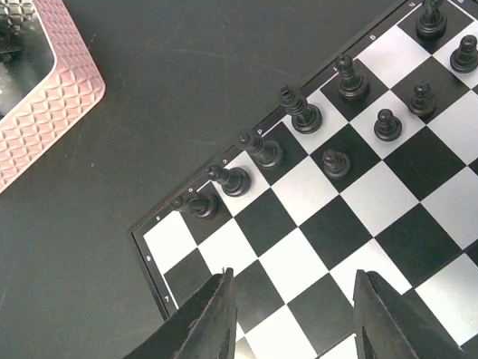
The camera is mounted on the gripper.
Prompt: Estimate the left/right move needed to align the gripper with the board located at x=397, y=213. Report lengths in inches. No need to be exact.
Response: 2 inches to the right

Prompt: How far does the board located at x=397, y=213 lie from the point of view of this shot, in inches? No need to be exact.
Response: 8 inches

